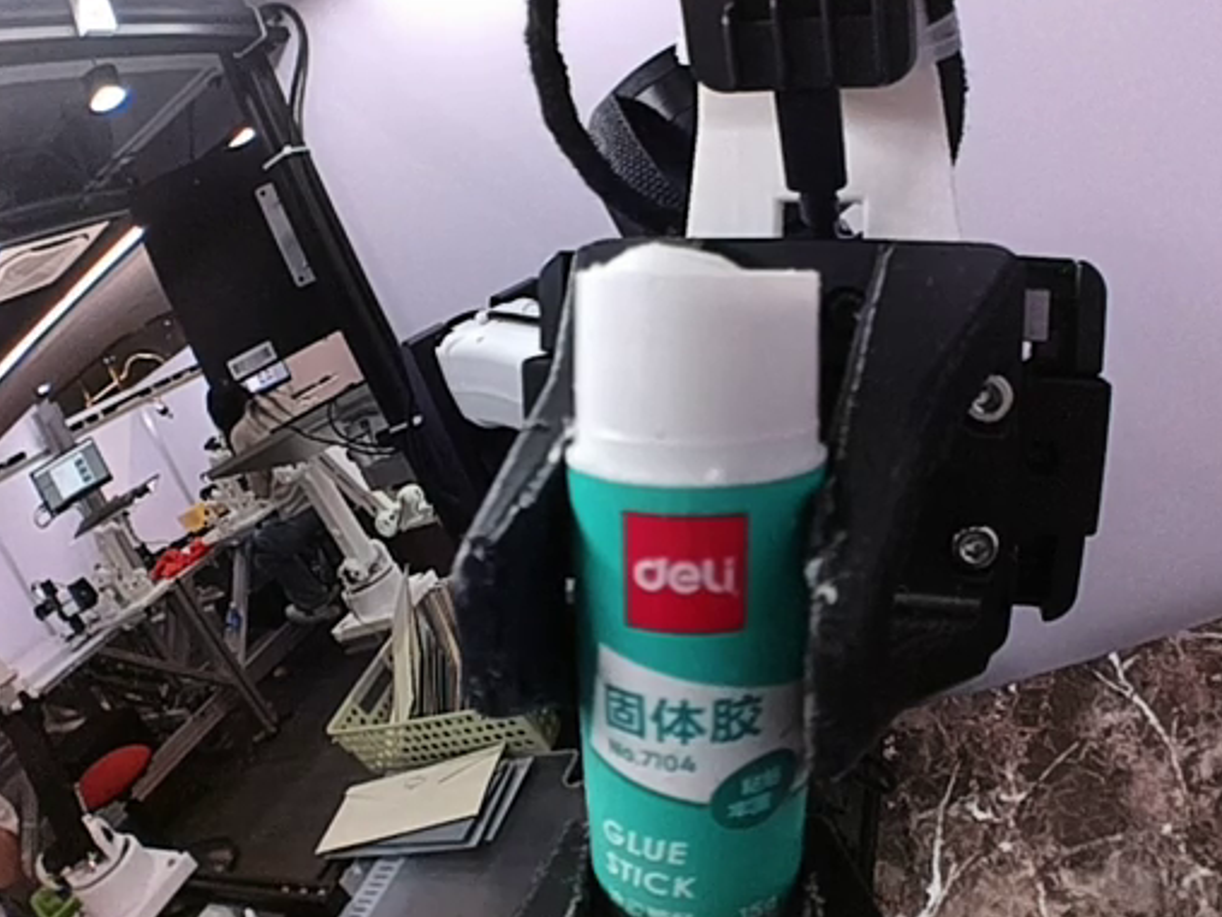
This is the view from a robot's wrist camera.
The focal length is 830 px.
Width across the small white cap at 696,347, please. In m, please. 0.019m.
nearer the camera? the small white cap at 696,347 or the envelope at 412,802 The small white cap.
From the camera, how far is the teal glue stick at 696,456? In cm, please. 6.2cm.
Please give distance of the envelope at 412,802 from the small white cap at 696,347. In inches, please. 32.6in.
